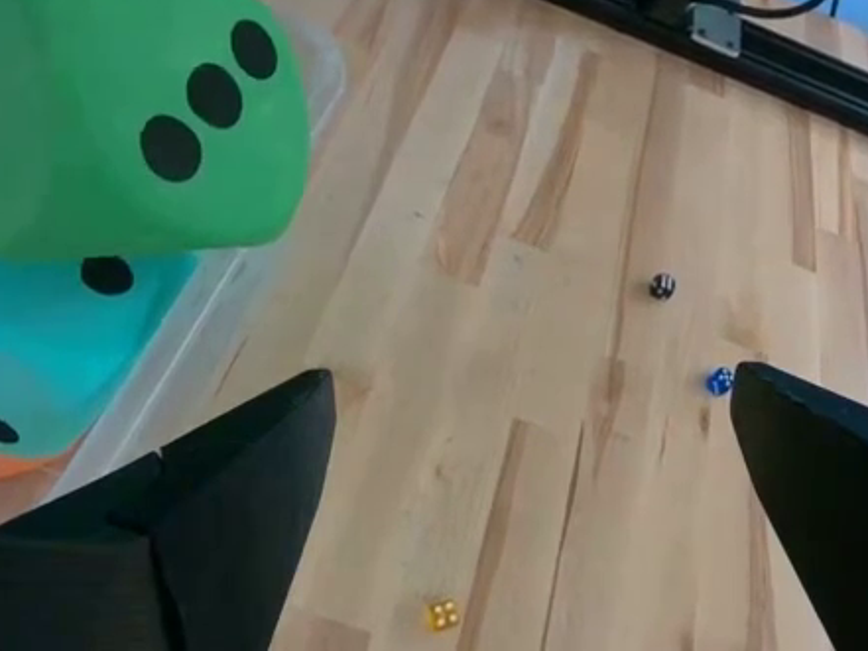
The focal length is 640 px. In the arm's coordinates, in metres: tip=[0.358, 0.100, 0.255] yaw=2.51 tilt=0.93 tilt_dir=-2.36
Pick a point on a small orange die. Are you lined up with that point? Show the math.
Small orange die: pixel (441, 612)
Where the gripper would land, going straight down: (399, 596)
Offset right in the picture ≈ 0.022 m
Offset up in the picture ≈ -0.006 m
Picture right, in the arm's axes = (cos(yaw), sin(yaw)) = (cos(2.51), sin(2.51)) = (-0.807, 0.590)
Picture up, in the arm's axes = (-sin(yaw), cos(yaw)) = (-0.590, -0.807)
Move = offset right · picture right + offset up · picture up = 0.022 · (-0.807, 0.590) + (-0.006) · (-0.590, -0.807) = (-0.014, 0.018) m
Goal = tip + move = (0.358, 0.100) + (-0.014, 0.018) = (0.344, 0.118) m
Length of the move = √((-0.014)² + 0.018²) = 0.023 m
Lined up (within 0.02 m)? 0.023 ≥ 0.02, so no
